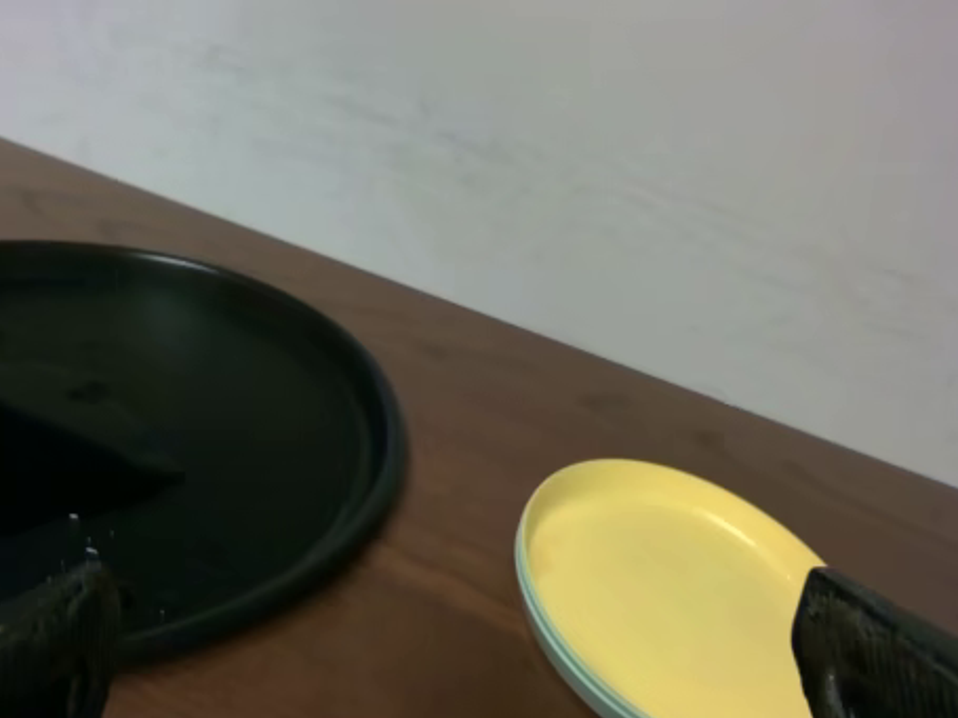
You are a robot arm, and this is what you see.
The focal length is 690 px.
Give the horizontal offset in the image from the fingertips to the round tray at (68, 403). Report lengths in centimetres. Round it.
left: 21
so is the yellow plate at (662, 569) left of the tool tip or what
no
How much reach is still needed along the approach axis to get level with the yellow plate, in centimetres? Round it.
23
how far forward must the claw go to be level with the round tray at (68, 403)
Report lengths in centimetres. Round it.
26
